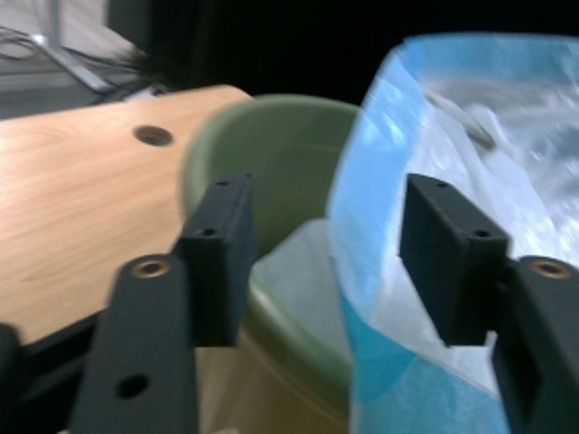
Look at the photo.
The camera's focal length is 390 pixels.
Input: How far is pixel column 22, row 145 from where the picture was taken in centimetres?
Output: 41.9
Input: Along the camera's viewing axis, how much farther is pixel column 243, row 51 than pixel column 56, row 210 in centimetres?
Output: 125.7
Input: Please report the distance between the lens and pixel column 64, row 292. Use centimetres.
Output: 31.0
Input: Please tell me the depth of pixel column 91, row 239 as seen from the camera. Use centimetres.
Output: 35.7
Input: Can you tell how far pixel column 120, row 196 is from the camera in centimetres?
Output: 41.1
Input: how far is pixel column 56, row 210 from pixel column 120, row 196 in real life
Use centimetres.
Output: 6.0
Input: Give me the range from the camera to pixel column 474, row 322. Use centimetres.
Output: 7.7
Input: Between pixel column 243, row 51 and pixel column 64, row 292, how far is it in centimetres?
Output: 151.1
